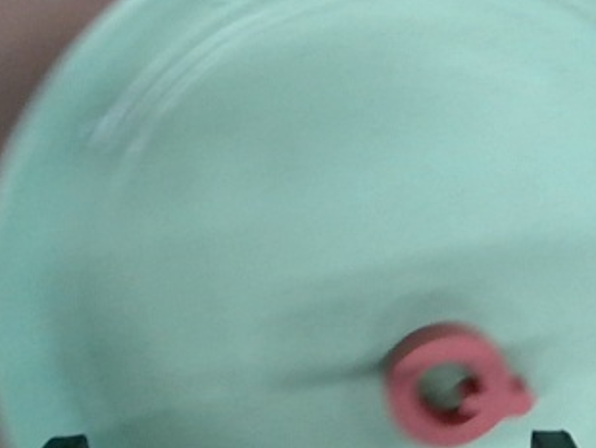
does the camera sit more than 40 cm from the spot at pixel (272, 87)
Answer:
nope
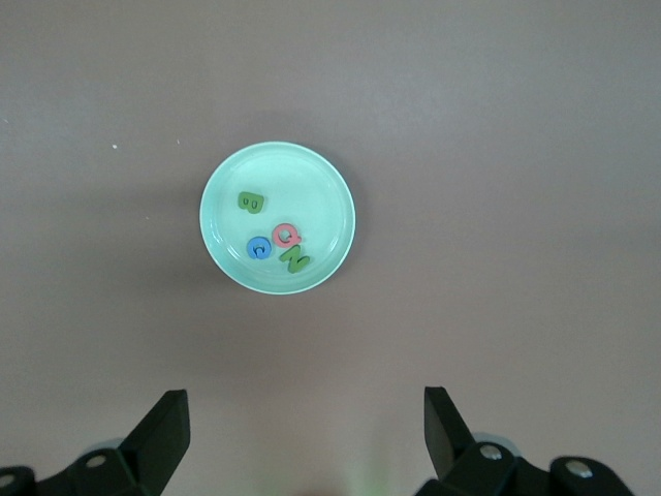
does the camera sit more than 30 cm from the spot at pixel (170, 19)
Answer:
yep
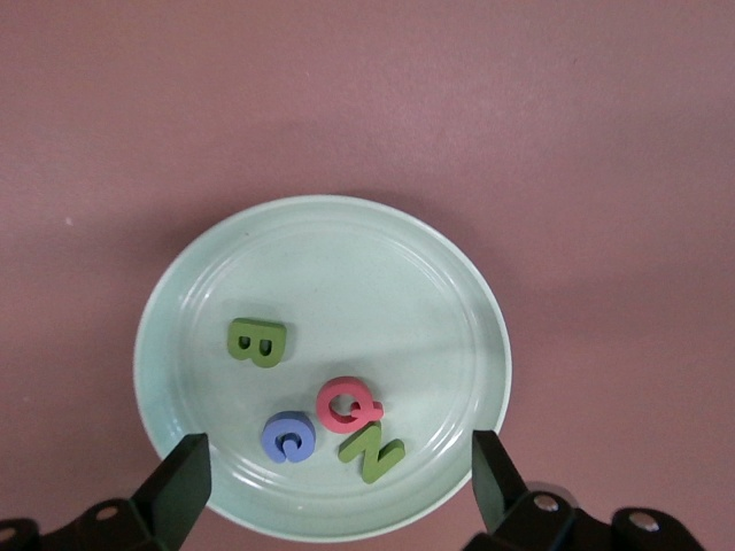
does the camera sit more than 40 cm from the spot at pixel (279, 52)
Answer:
nope
